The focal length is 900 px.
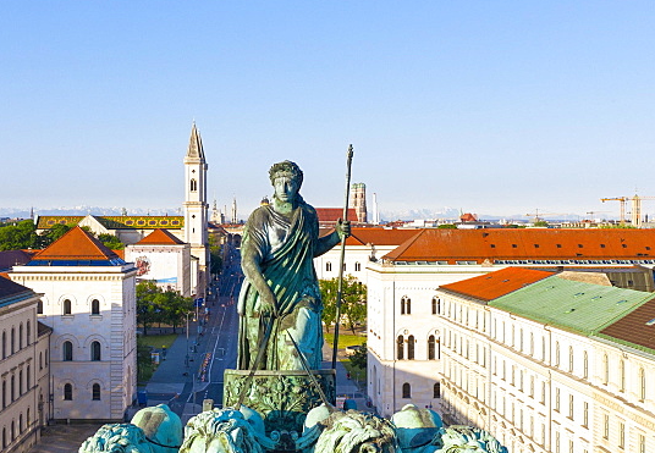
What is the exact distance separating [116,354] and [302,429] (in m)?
59.8

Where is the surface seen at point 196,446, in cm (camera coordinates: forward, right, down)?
(1564, -234, 392)

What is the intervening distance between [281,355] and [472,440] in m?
5.65

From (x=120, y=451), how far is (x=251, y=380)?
4960 millimetres

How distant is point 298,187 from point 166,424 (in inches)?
256

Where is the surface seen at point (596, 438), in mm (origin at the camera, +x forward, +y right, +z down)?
(43793, 13039, 10341)

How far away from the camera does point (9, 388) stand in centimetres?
6263

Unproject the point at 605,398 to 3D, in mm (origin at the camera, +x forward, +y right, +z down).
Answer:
(43100, 13188, 8229)

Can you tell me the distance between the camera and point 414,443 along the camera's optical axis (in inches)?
704

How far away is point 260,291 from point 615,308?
32556 millimetres

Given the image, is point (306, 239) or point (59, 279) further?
point (59, 279)

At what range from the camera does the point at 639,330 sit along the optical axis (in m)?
42.4

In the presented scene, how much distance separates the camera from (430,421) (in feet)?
61.2

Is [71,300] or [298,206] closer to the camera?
[298,206]

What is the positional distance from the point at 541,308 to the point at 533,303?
2.43 metres

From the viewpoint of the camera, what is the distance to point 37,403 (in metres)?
71.4

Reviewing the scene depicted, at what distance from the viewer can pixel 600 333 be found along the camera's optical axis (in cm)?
4482

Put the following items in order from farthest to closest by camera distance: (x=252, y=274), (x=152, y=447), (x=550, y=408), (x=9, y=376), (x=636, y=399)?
1. (x=9, y=376)
2. (x=550, y=408)
3. (x=636, y=399)
4. (x=252, y=274)
5. (x=152, y=447)

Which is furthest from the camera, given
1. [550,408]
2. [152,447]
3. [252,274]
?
[550,408]

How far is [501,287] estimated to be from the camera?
6883 cm

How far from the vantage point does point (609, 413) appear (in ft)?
141

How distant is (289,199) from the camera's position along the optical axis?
68.9ft

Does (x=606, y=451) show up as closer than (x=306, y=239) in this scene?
No
